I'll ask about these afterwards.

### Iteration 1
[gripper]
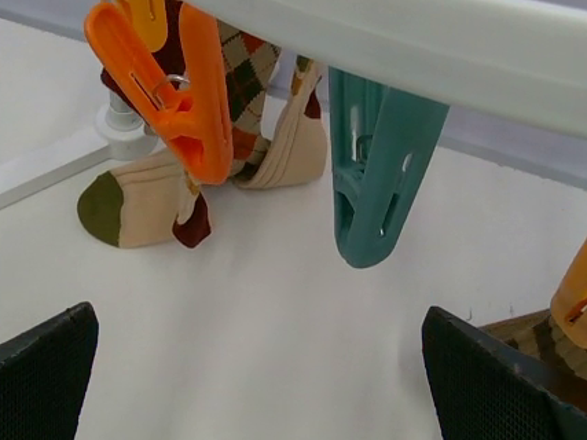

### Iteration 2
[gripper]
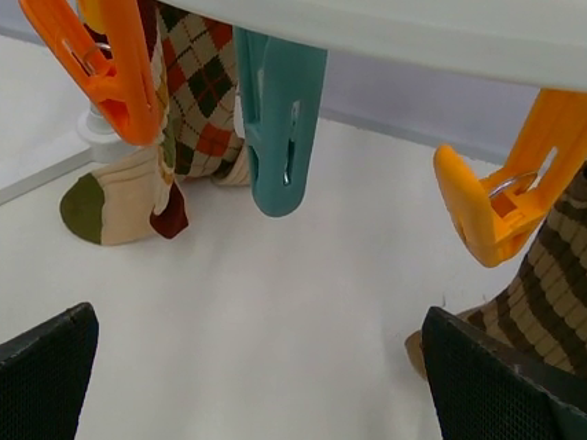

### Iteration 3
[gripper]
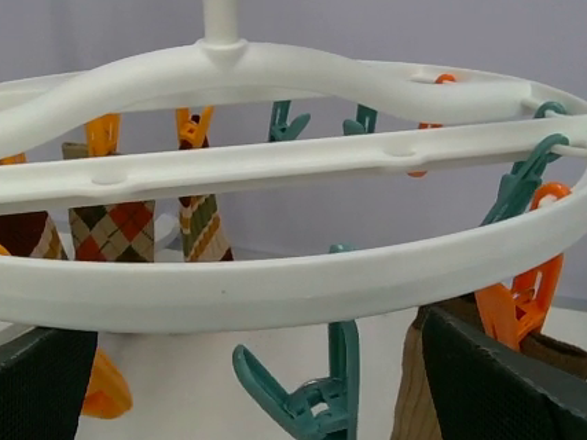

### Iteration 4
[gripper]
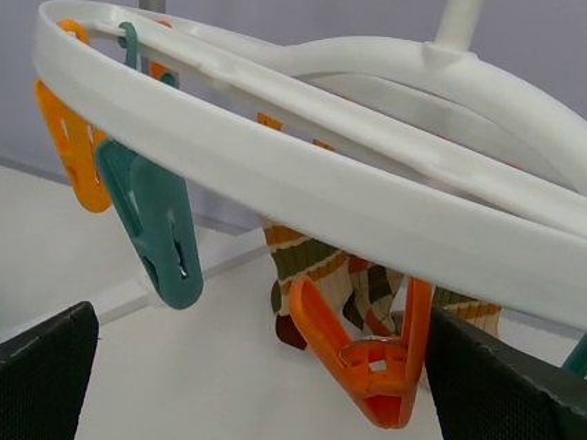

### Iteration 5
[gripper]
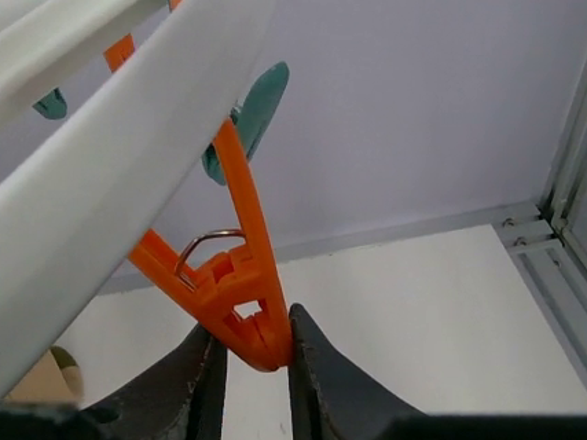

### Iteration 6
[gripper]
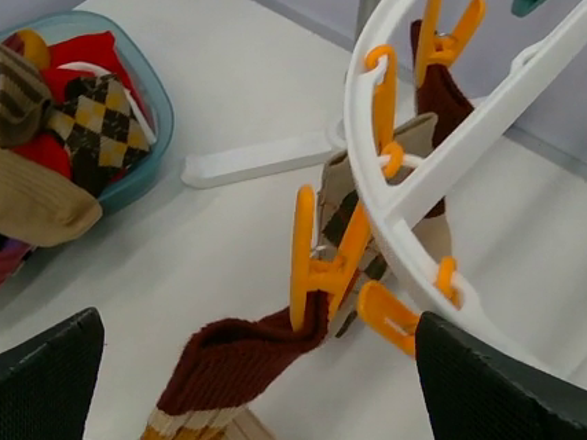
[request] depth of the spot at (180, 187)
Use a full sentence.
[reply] Relative to the camera, the spot at (180, 187) sits at a depth of 22 in.
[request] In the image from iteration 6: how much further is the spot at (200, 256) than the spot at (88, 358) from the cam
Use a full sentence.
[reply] The depth offset of the spot at (200, 256) relative to the spot at (88, 358) is 15 in.
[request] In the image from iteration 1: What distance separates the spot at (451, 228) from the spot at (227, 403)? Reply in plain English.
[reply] Straight-line distance, the spot at (451, 228) to the spot at (227, 403): 11 in.
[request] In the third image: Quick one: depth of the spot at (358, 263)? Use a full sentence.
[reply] Relative to the camera, the spot at (358, 263) sits at a depth of 5 in.
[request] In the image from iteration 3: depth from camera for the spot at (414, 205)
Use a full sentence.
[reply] The spot at (414, 205) lies at roughly 25 in from the camera.
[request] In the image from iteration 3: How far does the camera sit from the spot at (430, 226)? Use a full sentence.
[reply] From where the picture was taken, the spot at (430, 226) is about 25 in away.
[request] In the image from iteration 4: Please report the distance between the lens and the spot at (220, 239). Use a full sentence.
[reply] From the lens, the spot at (220, 239) is about 27 in away.
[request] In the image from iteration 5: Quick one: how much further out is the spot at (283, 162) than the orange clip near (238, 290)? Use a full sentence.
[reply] The spot at (283, 162) sits deeper in the scene than the orange clip near (238, 290), by 16 in.
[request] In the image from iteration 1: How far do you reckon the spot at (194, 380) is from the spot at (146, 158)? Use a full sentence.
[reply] The distance from the spot at (194, 380) to the spot at (146, 158) is 8 in.
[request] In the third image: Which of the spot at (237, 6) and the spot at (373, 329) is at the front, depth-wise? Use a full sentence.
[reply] Checking the spot at (237, 6) against the spot at (373, 329), the one with less depth is the spot at (237, 6).
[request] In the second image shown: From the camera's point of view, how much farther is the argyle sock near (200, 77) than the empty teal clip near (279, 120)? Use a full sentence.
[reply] Behind the empty teal clip near (279, 120), at a greater camera distance, sits the argyle sock near (200, 77), by 10 in.
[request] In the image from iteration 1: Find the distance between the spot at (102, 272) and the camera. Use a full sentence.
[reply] From the look of it, the spot at (102, 272) is 17 in from the camera.
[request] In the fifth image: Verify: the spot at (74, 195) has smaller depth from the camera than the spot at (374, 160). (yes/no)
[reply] Yes
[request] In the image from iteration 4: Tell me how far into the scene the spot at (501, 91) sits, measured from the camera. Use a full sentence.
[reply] From the look of it, the spot at (501, 91) is 8 in from the camera.
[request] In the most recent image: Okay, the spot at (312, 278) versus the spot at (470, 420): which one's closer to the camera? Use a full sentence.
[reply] Of the spot at (312, 278) and the spot at (470, 420), the shallower in depth is the spot at (470, 420).
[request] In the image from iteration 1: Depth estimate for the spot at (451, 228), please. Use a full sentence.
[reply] The spot at (451, 228) sits 21 in from the camera.
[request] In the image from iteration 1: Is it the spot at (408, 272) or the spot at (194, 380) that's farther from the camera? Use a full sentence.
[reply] Between the spot at (408, 272) and the spot at (194, 380), the greater distance from the camera belongs to the spot at (408, 272).
